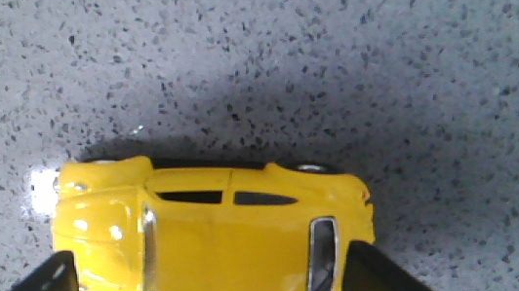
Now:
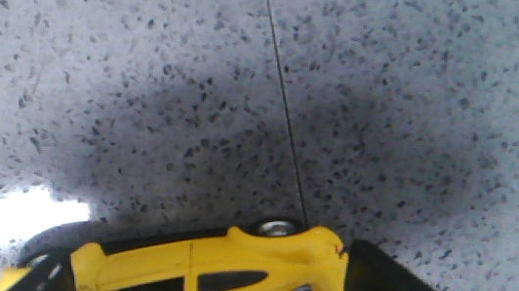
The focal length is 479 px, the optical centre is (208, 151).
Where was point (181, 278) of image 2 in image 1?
moved
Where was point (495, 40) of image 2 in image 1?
out of view
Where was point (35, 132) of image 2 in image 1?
[368, 48]
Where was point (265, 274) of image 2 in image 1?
moved
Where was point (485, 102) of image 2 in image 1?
out of view
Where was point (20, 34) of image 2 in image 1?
out of view
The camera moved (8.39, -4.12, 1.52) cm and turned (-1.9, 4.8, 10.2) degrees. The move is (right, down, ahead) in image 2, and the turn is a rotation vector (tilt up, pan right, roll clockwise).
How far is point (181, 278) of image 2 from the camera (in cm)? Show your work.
Match in image 1: it moved, so can't triangulate
Depth by eye ≈ 11.8 cm
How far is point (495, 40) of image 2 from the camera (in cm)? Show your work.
Match in image 1: out of view, so can't triangulate
Depth by eye ≈ 14.5 cm
